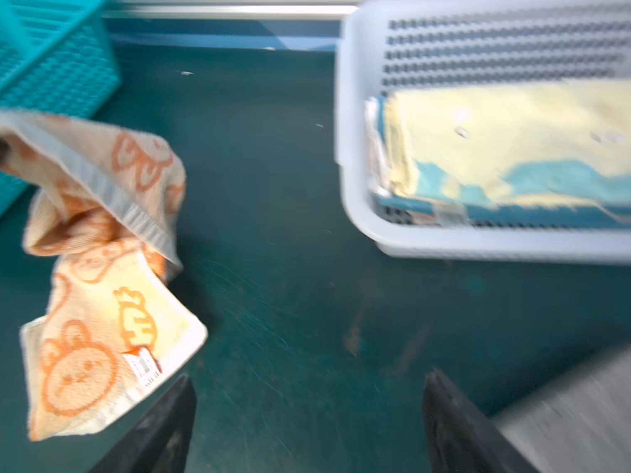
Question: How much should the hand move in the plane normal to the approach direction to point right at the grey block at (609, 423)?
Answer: right 196 millimeters, down 92 millimeters

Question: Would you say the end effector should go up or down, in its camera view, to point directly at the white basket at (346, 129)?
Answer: up

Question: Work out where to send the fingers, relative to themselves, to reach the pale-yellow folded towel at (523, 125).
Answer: right 213 millimeters, up 52 millimeters, forward 209 millimeters

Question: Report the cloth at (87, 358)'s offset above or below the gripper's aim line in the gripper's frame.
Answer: down 109 millimeters

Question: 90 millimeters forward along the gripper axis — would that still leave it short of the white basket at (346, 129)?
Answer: yes

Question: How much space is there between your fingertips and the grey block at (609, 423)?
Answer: approximately 220 millimeters

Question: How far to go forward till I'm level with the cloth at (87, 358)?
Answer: approximately 105 millimeters

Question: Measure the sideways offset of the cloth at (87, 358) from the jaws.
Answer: left 175 millimeters

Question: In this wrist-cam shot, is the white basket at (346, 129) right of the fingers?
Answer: yes

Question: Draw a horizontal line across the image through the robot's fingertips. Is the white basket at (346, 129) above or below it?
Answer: above

